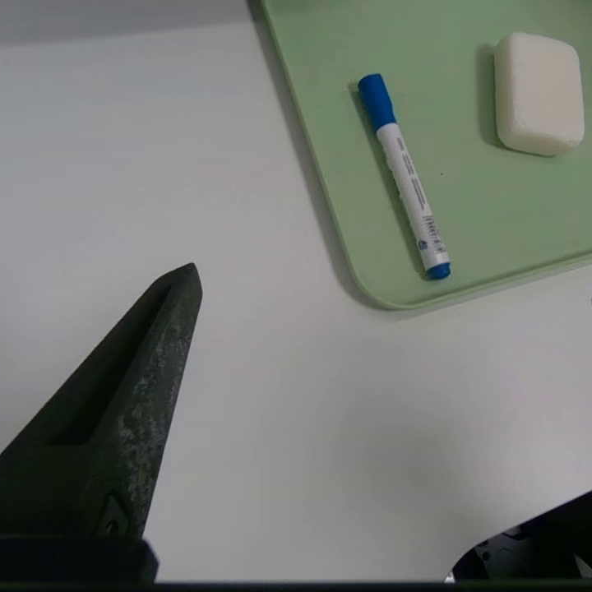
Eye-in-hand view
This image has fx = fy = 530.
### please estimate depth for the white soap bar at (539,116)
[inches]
14.4 inches

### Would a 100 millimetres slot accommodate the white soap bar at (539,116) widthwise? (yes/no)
yes

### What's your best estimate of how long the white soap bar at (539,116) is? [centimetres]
8.8 centimetres

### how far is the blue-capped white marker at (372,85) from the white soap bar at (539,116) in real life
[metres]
0.118 metres

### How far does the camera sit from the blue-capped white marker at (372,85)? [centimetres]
35.1 centimetres

